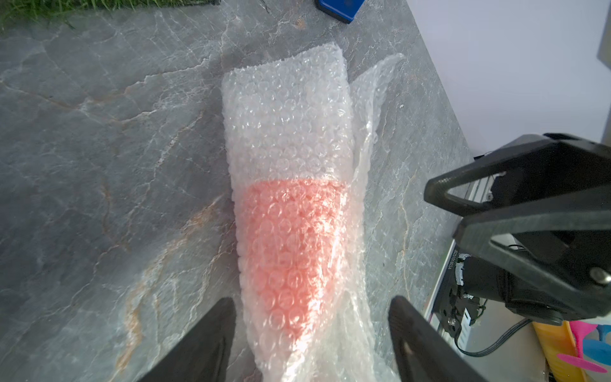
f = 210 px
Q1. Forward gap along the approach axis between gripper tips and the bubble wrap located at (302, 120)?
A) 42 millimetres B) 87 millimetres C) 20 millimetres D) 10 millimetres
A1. B

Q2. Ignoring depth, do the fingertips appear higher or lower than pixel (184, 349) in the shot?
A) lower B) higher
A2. B

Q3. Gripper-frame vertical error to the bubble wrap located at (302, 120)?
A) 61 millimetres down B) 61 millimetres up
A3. B

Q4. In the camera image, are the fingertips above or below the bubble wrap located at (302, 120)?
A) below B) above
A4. A

